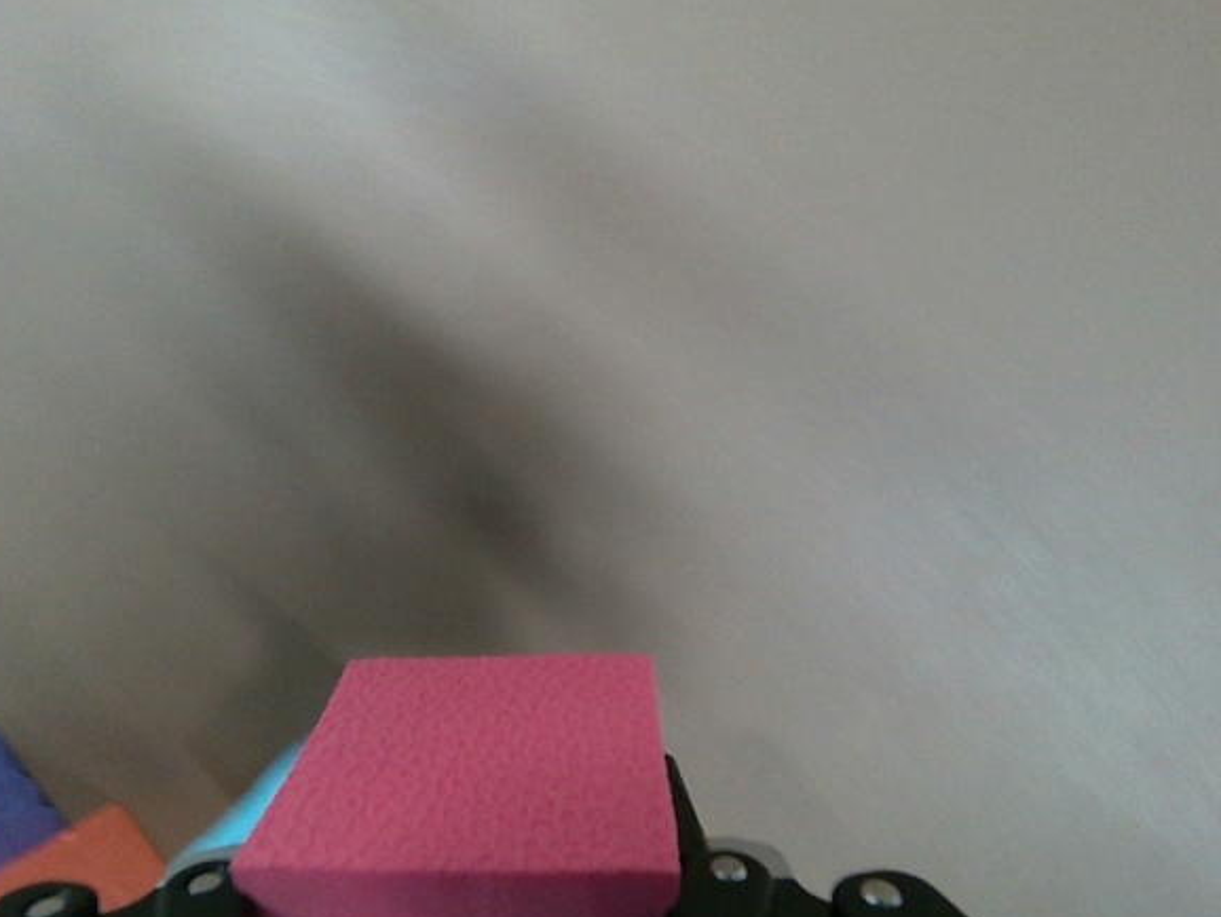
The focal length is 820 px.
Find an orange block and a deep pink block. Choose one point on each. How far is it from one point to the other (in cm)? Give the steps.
Orange block: pixel (106, 854), depth ≈ 28.7 cm
Deep pink block: pixel (467, 837), depth ≈ 10.8 cm
Offset across the image ≈ 16.8 cm
Depth offset = 28.7 - 10.8 = 17.9 cm
Total distance = √(offset across the image² + depth offset²) = √(16.8² + 17.9²) = 24.5 cm
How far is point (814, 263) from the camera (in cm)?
25.5
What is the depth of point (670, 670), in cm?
26.5
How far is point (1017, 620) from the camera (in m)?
0.245
